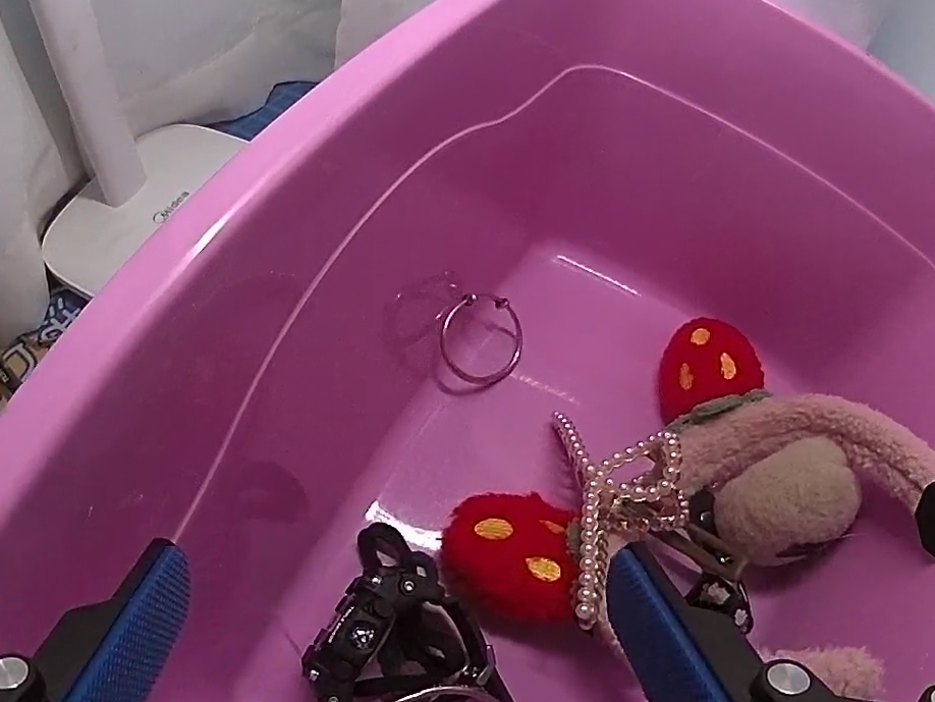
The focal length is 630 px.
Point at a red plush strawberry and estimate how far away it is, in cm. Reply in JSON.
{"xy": [511, 551], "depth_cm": 23.4}
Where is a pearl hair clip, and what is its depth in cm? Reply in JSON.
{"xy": [623, 490], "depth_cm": 22.8}
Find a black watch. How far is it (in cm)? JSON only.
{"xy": [374, 623], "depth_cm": 20.8}
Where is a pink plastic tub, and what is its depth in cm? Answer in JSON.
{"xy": [236, 271], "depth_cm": 12.6}
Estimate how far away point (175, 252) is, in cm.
11.5
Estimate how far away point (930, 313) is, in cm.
21.3
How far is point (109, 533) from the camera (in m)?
0.120
